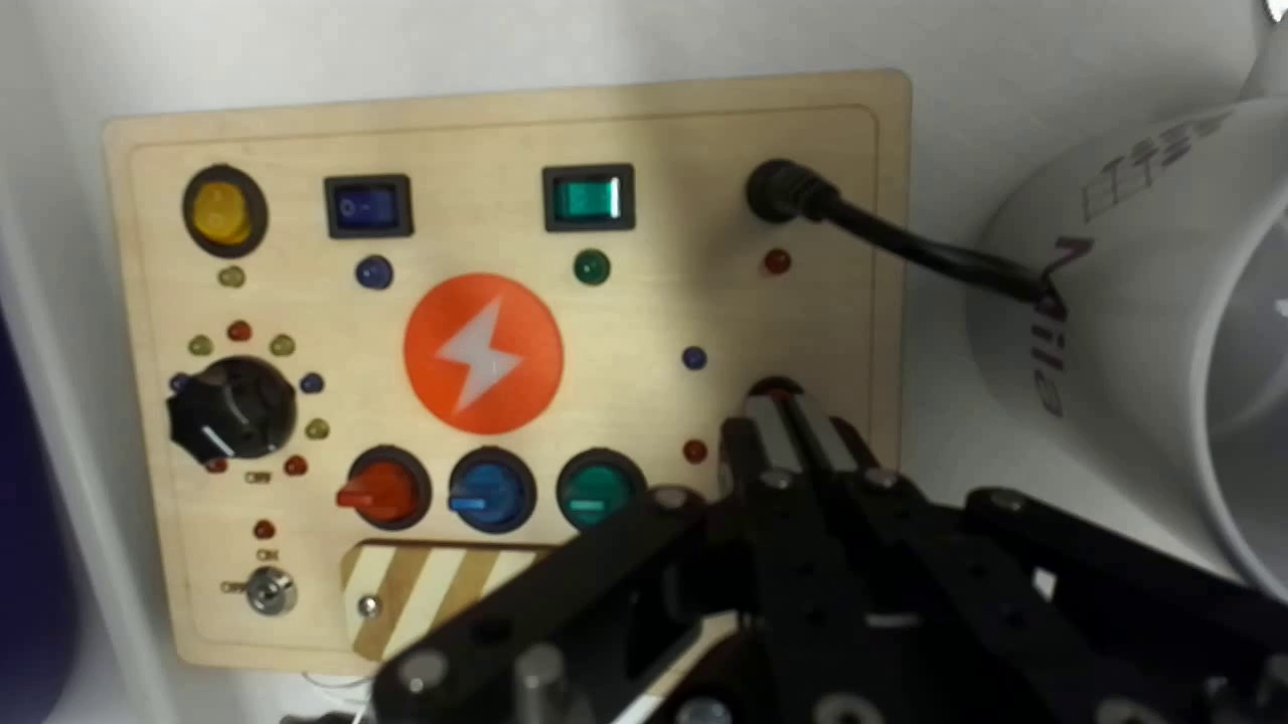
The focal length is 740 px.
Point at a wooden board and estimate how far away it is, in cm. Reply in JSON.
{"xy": [802, 325], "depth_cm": 16.6}
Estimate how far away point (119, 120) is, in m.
0.182
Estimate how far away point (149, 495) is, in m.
0.218
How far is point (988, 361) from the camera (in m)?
0.176
